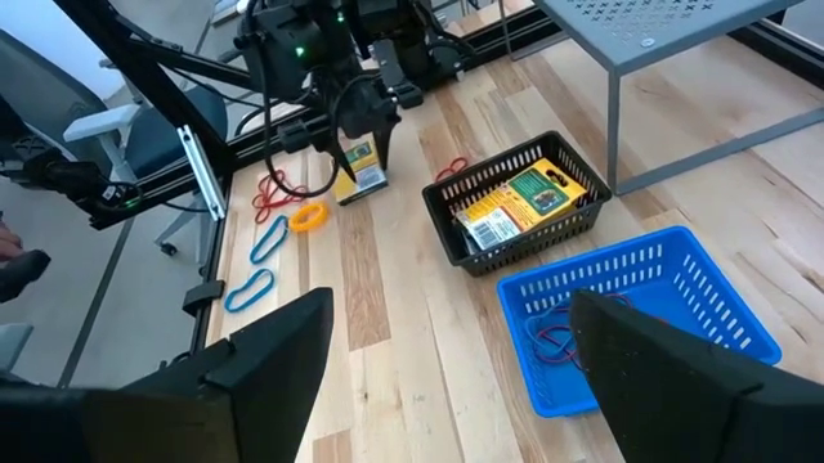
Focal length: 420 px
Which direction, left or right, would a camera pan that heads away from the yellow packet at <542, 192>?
Left.
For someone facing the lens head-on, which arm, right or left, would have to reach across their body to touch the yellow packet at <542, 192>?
Right.
